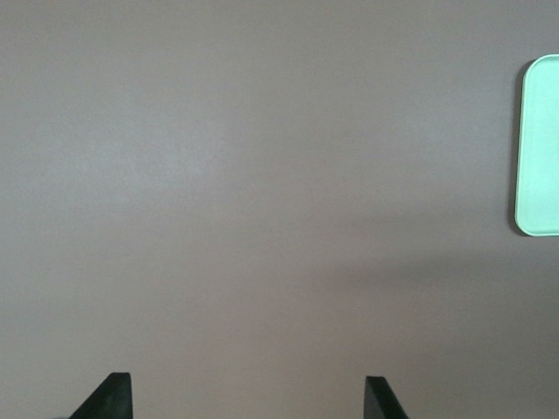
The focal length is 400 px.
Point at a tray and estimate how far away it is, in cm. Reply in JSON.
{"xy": [557, 182], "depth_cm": 60.4}
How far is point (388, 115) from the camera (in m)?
0.592
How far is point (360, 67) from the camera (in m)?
0.581
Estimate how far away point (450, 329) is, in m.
0.646
